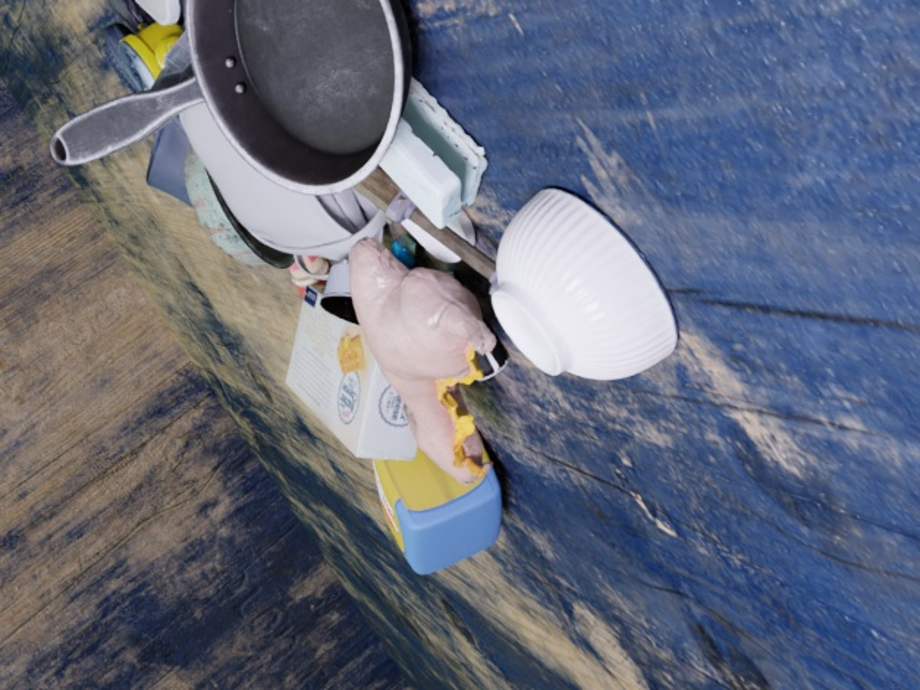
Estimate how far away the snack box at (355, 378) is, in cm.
121.5
